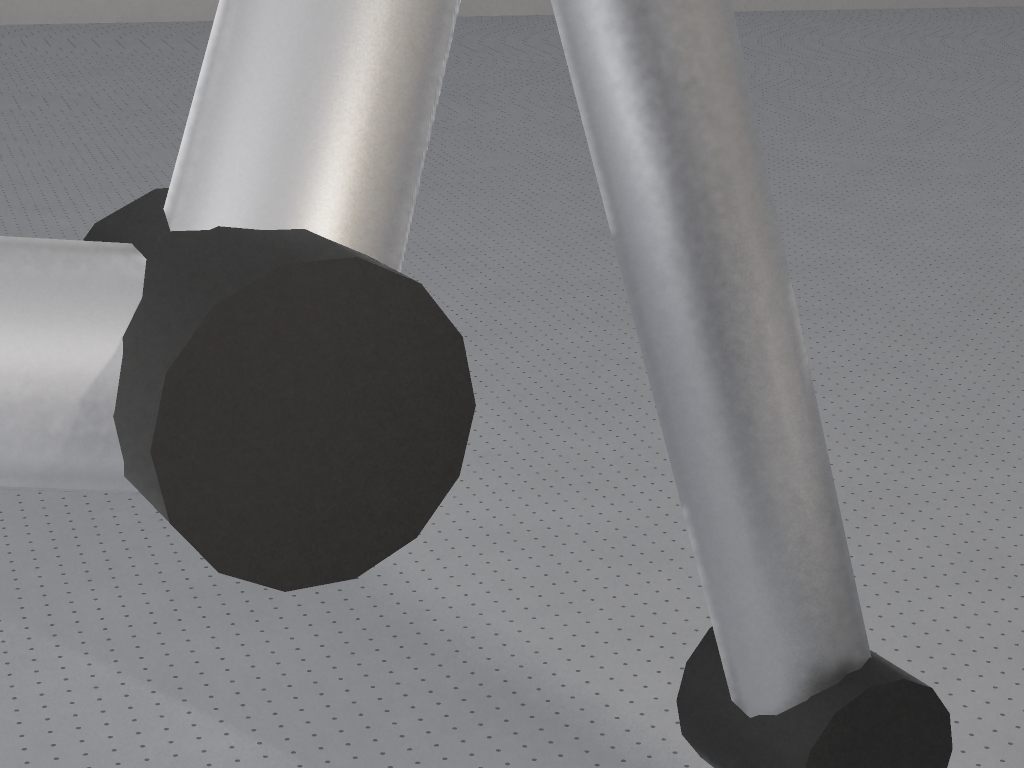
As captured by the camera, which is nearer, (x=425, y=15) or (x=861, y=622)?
(x=425, y=15)

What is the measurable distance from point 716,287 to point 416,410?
0.541ft

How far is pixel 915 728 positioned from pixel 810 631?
0.04 m

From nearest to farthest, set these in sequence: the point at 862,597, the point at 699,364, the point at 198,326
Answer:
the point at 198,326 → the point at 699,364 → the point at 862,597

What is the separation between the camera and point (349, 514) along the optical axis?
28.4cm

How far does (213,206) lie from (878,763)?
0.28m

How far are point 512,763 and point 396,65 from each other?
0.44m

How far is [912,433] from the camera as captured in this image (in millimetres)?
1074

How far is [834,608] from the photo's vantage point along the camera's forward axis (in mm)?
482

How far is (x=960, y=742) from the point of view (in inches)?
28.46

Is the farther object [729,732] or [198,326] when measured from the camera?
[729,732]

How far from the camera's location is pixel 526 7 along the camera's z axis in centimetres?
303.2

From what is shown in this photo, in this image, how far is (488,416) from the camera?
1.09 metres

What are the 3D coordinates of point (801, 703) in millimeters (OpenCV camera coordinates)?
(77, 85, 489)

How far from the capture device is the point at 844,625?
0.49 meters

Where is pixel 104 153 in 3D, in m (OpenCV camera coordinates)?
(-0.405, -0.229, 1.828)

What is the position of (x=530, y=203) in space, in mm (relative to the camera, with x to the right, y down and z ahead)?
(17, -162, 1650)

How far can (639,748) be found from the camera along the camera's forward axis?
713 millimetres

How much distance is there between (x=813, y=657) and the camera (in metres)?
0.48

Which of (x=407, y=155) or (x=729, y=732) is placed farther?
(x=729, y=732)

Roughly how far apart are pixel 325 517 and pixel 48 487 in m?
0.04

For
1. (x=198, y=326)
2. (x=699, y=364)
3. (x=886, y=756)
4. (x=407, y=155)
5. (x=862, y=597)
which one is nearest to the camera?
(x=198, y=326)
